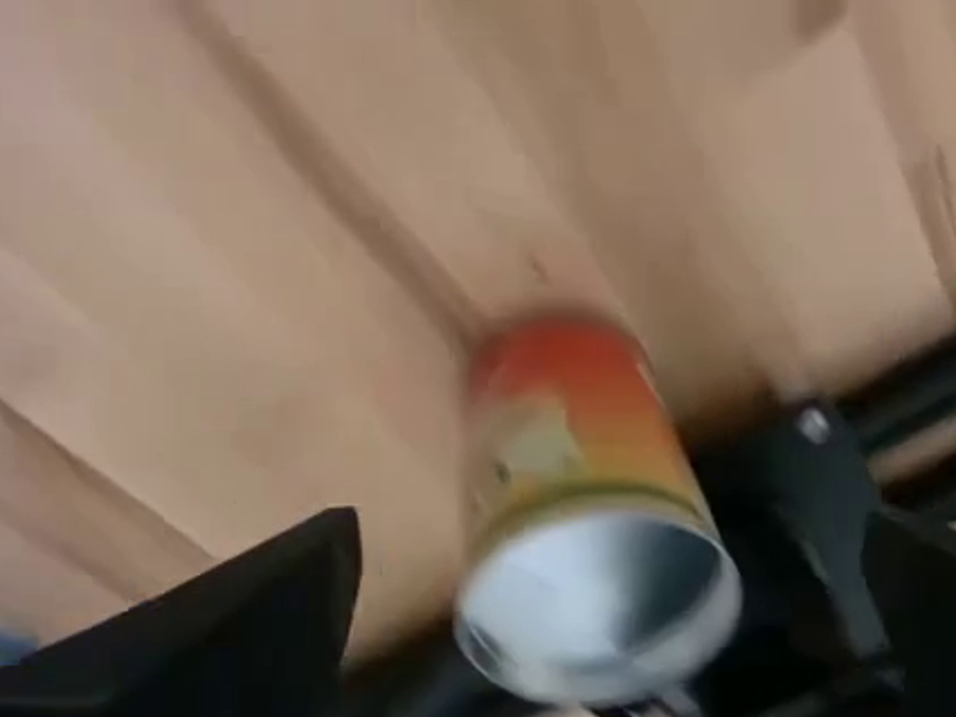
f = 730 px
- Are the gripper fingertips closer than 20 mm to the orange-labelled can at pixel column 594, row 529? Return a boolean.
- false
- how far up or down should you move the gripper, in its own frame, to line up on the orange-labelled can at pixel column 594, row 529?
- 21 mm down
